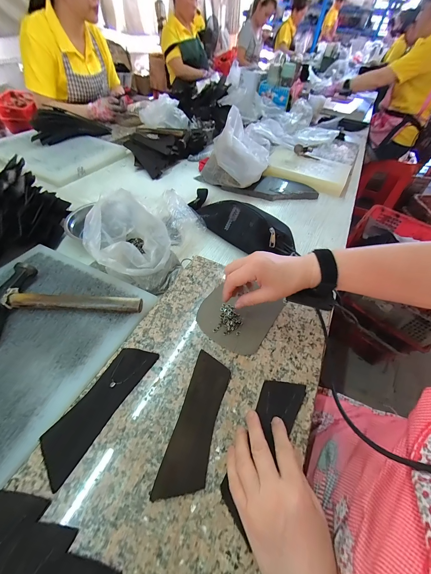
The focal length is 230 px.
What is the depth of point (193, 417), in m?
0.293
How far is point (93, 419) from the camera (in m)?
0.299
